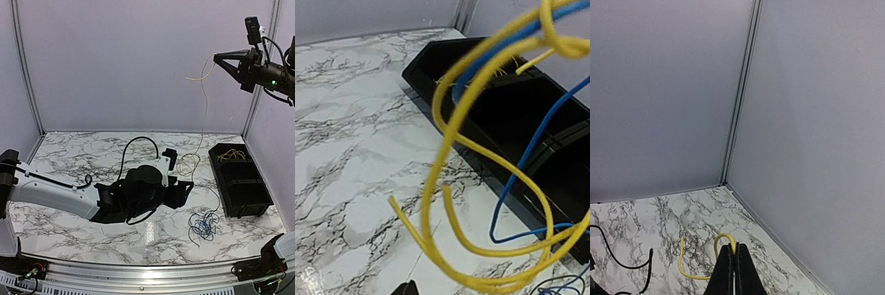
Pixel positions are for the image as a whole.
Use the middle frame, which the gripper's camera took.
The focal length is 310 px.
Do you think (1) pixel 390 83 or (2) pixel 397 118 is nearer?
(2) pixel 397 118

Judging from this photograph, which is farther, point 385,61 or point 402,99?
point 385,61

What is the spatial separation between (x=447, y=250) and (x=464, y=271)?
28 millimetres

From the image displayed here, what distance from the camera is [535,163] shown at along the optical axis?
0.333m

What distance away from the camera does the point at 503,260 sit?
0.309 metres

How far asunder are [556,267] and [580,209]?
0.338 feet

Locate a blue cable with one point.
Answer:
(531,144)

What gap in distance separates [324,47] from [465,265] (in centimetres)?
44.4

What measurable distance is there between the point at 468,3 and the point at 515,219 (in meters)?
0.556

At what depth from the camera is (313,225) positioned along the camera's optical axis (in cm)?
29.4

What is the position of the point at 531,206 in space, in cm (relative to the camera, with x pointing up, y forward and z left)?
(-6.7, 33.3, -9.7)

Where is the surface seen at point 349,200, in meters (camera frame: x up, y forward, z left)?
(-0.056, 0.325, 0.101)

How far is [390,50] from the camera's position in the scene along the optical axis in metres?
0.565

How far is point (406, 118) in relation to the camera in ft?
1.440

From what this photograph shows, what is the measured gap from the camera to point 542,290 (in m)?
0.289

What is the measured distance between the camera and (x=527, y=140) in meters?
0.456

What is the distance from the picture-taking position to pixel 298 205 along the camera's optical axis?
30.5cm

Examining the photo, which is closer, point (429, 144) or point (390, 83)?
point (429, 144)
